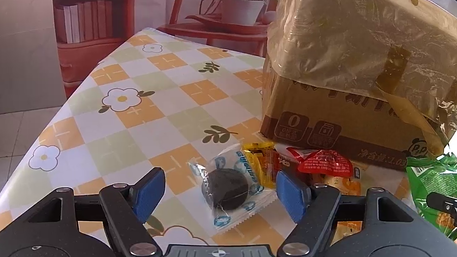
Using clock directions with 12 straight ahead, is the box located at (373,75) nearer 3 o'clock or 9 o'clock for someone in front of the camera facing it?
Options: 9 o'clock | 3 o'clock
Answer: 9 o'clock
If the robot grabbed at the view's centre and missed the box located at (373,75), on which side of the box located at (373,75) did that attempt land, left or right?
Options: right | left
Answer: left
